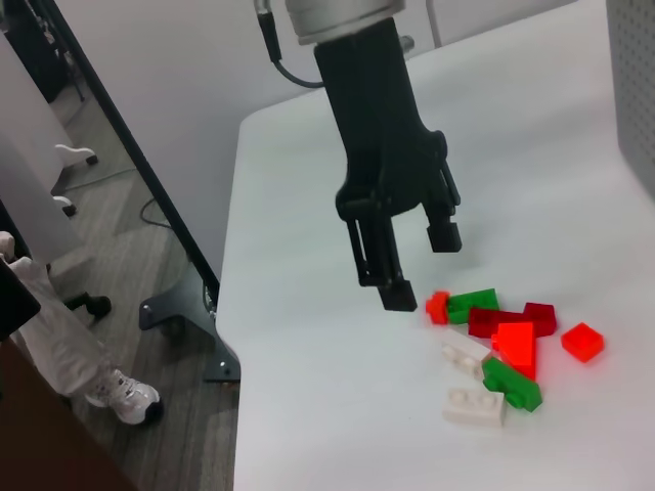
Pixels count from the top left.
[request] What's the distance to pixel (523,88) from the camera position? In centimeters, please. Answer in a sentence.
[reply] In camera coordinates, pixel (523,88) has a depth of 58.8 centimeters.
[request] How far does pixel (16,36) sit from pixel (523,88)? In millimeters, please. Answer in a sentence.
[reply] Taking depth into account, pixel (523,88) and pixel (16,36) are 3790 millimeters apart.
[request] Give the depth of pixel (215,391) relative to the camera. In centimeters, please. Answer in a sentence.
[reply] The camera is separated from pixel (215,391) by 148.0 centimeters.
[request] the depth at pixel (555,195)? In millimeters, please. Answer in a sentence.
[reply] The distance from the camera to pixel (555,195) is 454 millimeters.
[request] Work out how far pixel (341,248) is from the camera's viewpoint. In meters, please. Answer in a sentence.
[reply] From the viewpoint of this photo, pixel (341,248) is 0.491 meters away.
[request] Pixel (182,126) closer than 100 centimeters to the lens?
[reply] Yes.
